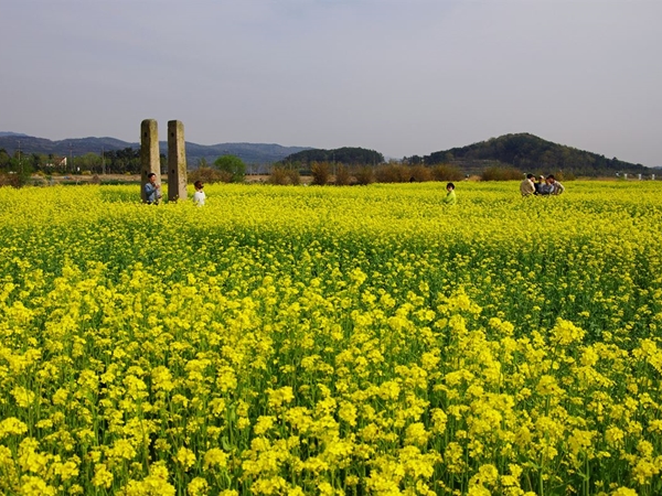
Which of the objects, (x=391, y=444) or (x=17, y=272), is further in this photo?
(x=17, y=272)

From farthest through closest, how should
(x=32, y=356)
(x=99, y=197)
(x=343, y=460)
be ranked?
(x=99, y=197), (x=32, y=356), (x=343, y=460)

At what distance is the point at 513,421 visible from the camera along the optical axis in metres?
4.03

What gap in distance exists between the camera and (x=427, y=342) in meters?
5.95

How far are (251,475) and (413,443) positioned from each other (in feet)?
3.56

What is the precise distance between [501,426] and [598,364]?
2.07 metres

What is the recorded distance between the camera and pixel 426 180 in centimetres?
4871

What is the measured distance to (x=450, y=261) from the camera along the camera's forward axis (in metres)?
11.3

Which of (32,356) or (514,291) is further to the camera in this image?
(514,291)

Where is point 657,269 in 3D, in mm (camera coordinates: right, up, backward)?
(5544, -366, -10779)

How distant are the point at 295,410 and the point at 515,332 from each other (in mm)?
4800

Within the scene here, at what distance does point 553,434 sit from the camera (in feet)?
13.1

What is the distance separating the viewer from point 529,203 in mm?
22906

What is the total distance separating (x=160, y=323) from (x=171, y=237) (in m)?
6.98

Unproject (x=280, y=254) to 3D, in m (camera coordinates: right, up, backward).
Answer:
(-0.98, -0.12, -12.21)

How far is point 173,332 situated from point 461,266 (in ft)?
19.9

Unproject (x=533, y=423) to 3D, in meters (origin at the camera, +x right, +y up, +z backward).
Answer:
(1.34, -1.17, -4.19)

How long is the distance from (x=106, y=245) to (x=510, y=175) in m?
42.2

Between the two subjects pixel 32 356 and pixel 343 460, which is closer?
pixel 343 460

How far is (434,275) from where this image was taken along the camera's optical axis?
32.5 ft

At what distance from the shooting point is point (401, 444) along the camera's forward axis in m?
4.61

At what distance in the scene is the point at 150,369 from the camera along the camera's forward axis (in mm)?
5127

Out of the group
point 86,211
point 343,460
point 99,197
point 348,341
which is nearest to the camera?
point 343,460
